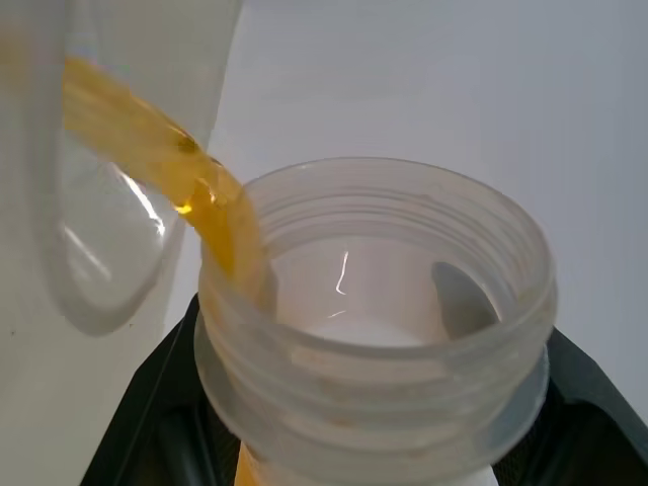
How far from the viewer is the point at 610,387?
6.5cm

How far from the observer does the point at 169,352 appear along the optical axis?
68mm

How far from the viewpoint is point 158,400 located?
62 mm

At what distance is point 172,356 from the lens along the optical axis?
68mm

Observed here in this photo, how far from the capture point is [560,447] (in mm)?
65
